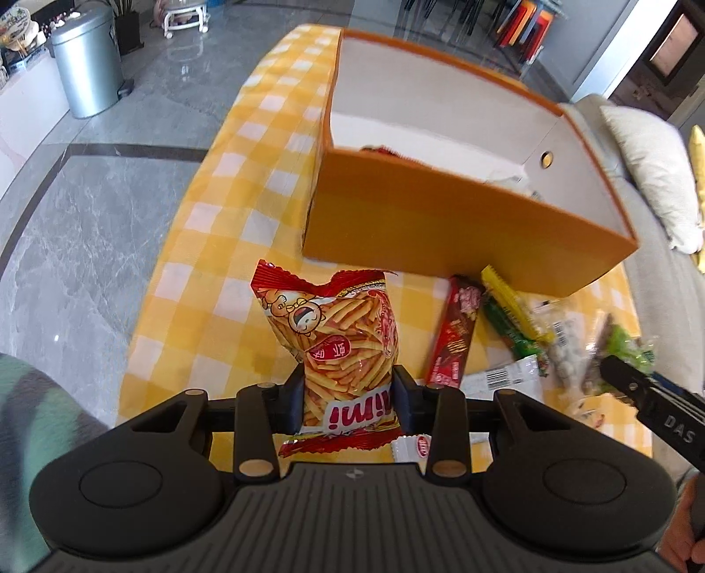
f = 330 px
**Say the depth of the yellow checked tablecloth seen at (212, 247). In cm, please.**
24.4 centimeters

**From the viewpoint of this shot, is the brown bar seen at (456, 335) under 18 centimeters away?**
no

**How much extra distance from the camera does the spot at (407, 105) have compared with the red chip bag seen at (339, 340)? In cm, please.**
19.9 centimeters

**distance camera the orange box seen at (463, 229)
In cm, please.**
21.5 centimeters

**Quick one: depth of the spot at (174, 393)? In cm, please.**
19.4 centimeters

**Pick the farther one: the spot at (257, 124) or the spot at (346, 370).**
the spot at (257, 124)

